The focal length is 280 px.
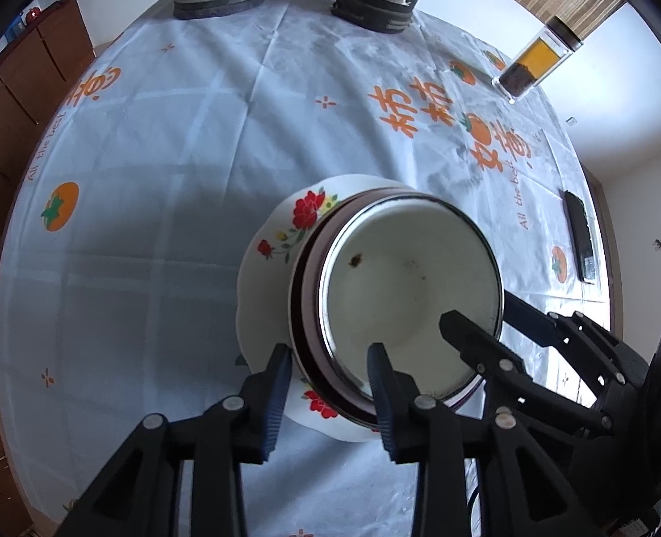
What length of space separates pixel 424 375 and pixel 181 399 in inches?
6.65

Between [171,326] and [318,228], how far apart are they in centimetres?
13.4

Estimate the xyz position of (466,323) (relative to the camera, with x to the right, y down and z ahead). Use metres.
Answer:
(0.070, 0.028, 0.126)

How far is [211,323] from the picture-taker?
179 mm

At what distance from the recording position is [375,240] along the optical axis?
156mm

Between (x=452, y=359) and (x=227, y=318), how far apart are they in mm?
152

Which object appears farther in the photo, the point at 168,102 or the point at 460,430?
the point at 168,102

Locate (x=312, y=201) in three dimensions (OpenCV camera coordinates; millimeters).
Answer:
(-11, -43, 169)

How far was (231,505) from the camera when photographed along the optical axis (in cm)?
3.8

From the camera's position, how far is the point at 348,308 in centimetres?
15.8

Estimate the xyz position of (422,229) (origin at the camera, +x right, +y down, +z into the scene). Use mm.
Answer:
(52, -23, 147)

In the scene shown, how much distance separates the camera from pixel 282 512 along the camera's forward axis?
0.502ft

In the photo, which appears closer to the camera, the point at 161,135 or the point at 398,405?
the point at 398,405

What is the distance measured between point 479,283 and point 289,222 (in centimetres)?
11.9

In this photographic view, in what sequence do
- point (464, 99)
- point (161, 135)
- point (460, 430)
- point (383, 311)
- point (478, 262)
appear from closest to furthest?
1. point (460, 430)
2. point (478, 262)
3. point (383, 311)
4. point (161, 135)
5. point (464, 99)

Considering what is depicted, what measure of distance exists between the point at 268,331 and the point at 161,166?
17.6 cm

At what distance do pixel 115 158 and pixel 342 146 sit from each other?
0.724 ft

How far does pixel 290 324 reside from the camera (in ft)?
0.368

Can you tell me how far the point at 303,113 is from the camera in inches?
9.22

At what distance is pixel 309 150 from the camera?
0.740ft

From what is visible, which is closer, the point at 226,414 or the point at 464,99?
the point at 226,414

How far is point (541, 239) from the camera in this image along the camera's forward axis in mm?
281

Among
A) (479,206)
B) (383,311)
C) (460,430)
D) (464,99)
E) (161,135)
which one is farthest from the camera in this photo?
(464,99)
